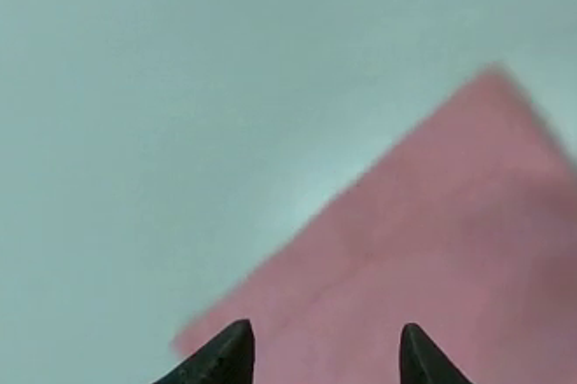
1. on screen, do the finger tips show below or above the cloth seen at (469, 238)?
below
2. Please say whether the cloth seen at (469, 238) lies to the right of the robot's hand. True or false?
true
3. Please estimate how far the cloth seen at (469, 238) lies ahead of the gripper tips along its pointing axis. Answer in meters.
0.062 m
